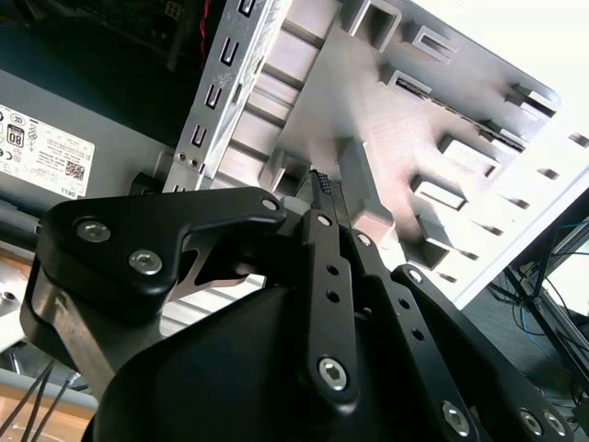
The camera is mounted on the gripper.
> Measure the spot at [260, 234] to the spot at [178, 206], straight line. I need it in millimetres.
about 28 millimetres
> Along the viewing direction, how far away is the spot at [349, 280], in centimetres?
about 9.7 centimetres
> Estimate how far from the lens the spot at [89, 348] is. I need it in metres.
about 0.070 metres
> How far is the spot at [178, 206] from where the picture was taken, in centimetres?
about 9.6 centimetres
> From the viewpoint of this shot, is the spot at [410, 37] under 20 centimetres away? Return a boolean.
false
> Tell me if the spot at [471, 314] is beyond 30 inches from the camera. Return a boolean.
true
